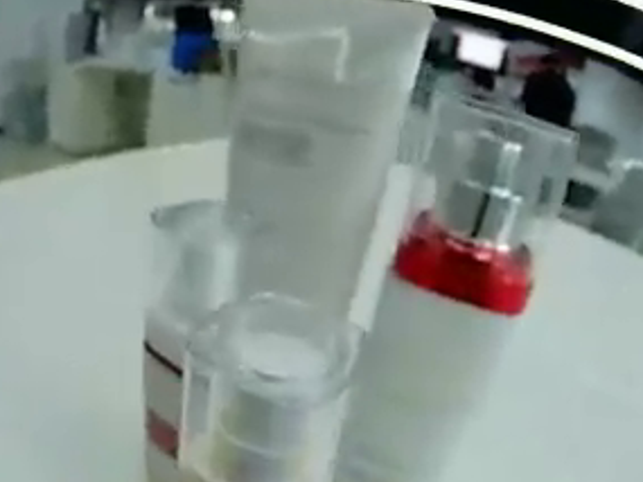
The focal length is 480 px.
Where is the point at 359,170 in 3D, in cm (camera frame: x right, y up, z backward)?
(1.0, 1.9, -12.5)

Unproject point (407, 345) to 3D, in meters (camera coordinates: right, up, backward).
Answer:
(0.023, -0.027, -0.120)

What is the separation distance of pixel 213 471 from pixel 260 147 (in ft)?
0.28

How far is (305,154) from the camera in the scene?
127 mm

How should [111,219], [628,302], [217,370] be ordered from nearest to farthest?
[217,370], [111,219], [628,302]

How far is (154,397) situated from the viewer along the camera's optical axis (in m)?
0.13

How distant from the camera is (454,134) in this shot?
11.8 centimetres

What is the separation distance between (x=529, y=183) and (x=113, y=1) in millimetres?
4795

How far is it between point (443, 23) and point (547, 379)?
14.867 ft

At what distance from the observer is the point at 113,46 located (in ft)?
9.69

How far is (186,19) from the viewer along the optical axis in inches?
145.37

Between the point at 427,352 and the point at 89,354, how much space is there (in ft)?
0.66

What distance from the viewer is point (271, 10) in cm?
12.5

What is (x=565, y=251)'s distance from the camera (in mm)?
647

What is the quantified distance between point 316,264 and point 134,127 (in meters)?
3.44

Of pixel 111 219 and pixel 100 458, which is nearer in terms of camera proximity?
pixel 100 458

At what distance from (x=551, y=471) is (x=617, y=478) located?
0.172 ft

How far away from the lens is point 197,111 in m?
2.49

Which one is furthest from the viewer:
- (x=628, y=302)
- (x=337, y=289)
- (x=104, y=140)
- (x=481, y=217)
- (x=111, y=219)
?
(x=104, y=140)

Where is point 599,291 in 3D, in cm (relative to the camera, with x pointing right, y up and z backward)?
(34.5, -5.1, -51.8)

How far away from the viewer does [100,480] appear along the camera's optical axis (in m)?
0.16

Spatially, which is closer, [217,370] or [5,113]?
[217,370]

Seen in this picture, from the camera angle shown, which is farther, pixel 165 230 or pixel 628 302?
pixel 628 302
